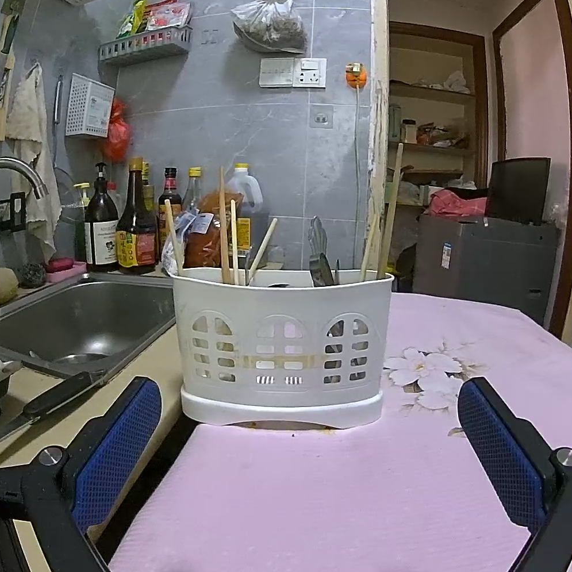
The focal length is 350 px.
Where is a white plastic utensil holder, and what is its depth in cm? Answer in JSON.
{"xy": [299, 352], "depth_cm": 26.9}
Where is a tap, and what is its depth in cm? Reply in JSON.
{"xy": [27, 173], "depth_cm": 39.0}
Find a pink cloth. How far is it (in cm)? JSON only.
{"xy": [379, 531], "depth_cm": 17.4}
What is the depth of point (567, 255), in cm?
93.7
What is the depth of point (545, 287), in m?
1.235
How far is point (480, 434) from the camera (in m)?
0.088
